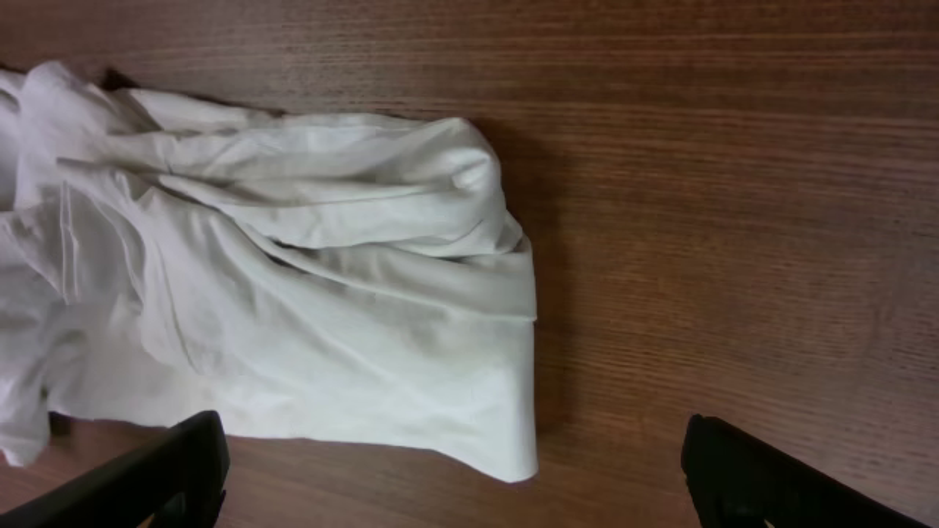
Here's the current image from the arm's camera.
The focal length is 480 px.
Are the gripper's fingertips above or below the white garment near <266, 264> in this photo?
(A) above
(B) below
(B) below

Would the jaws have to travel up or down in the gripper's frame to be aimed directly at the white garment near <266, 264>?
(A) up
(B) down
(B) down

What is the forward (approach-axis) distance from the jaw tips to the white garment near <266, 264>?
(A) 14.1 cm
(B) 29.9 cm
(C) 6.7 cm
(A) 14.1 cm

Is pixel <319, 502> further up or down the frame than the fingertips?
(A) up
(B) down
(B) down

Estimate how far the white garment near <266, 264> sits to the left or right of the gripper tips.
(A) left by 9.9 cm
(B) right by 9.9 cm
(A) left by 9.9 cm

